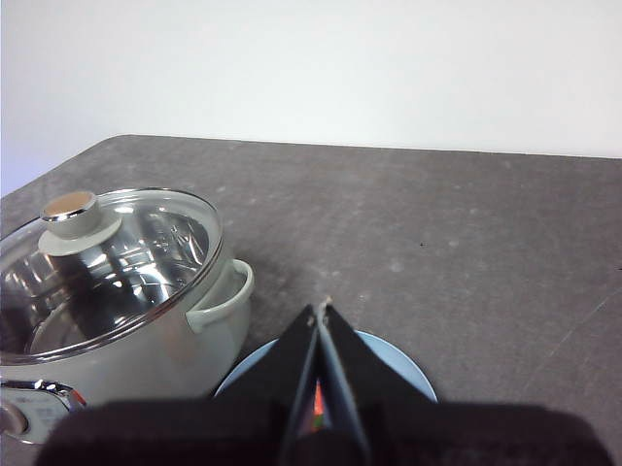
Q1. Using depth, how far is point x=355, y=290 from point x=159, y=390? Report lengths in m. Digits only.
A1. 0.246

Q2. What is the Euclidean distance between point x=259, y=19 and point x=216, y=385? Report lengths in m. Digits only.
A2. 0.642

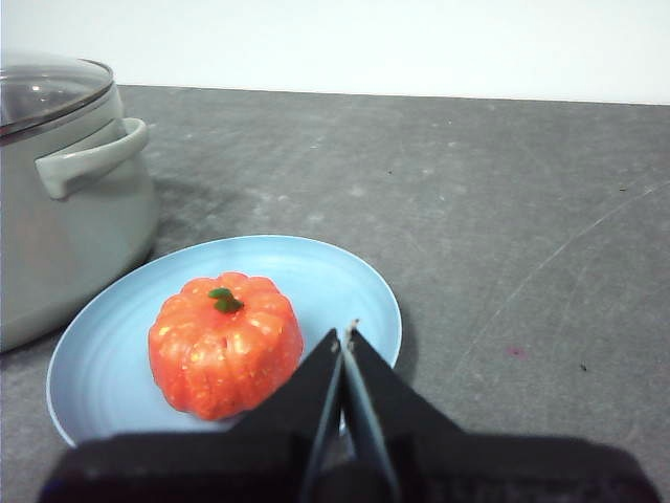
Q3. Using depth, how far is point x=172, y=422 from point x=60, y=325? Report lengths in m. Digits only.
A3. 0.117

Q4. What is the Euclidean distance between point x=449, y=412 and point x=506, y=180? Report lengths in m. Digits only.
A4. 0.292

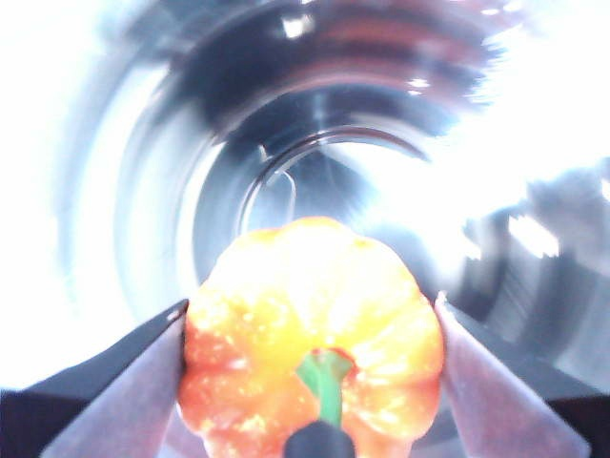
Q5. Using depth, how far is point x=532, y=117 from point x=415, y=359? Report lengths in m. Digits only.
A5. 0.134

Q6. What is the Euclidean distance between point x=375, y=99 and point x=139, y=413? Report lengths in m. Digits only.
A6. 0.188

